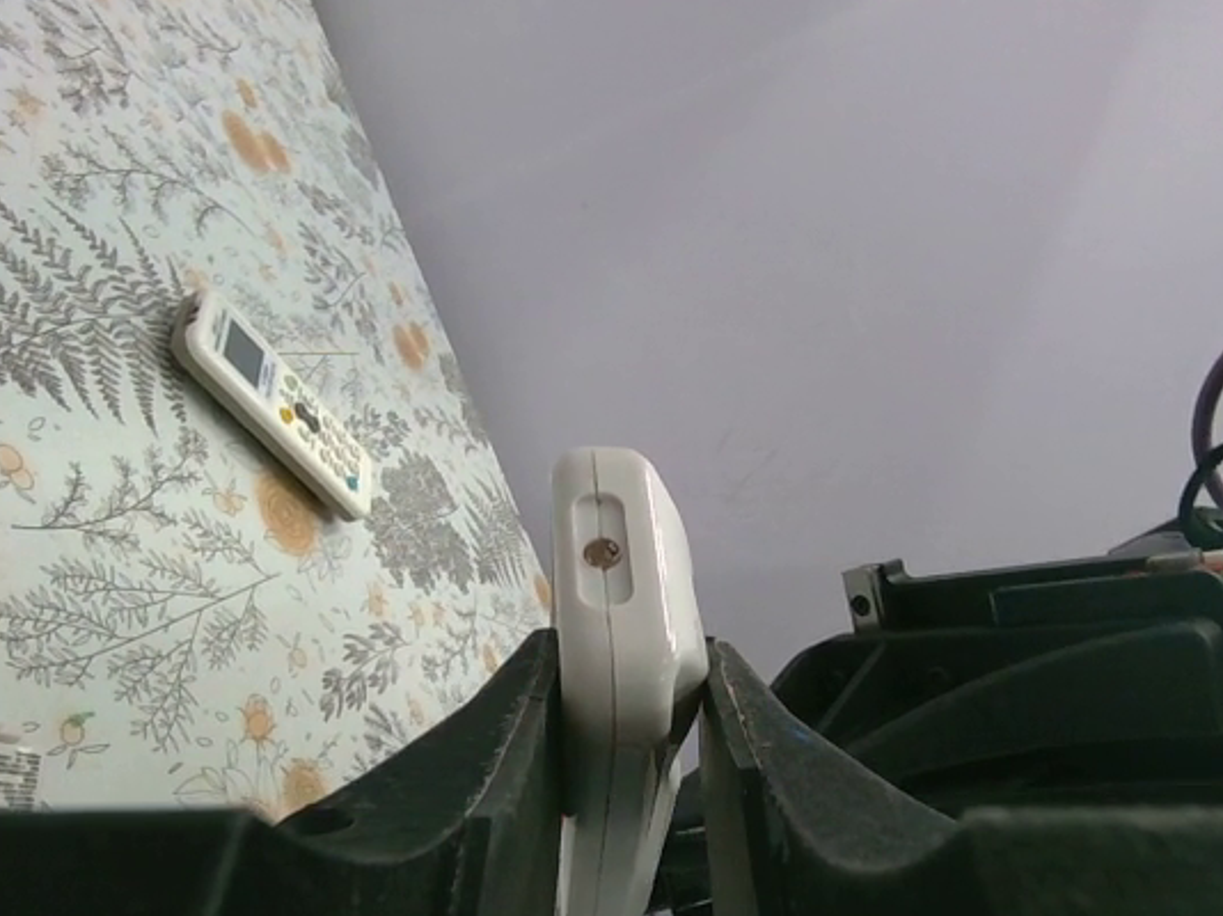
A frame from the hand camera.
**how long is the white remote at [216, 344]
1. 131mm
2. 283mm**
1

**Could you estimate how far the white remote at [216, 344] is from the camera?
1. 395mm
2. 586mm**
1

